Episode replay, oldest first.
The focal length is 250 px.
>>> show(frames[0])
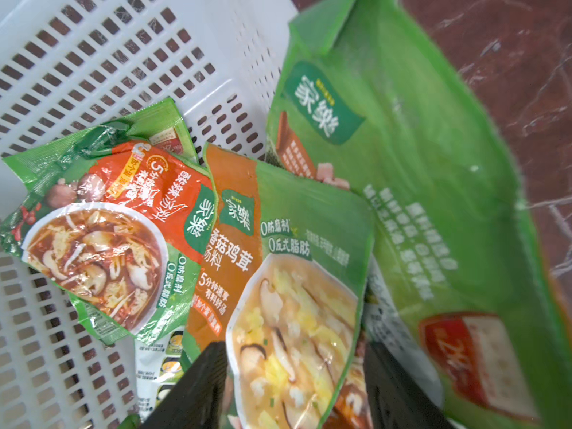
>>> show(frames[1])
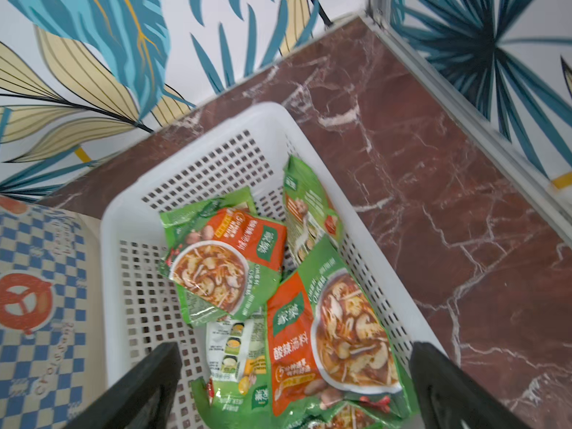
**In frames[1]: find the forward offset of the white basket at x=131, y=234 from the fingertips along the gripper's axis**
21.4 cm

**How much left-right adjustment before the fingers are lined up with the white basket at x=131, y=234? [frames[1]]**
21.5 cm to the left

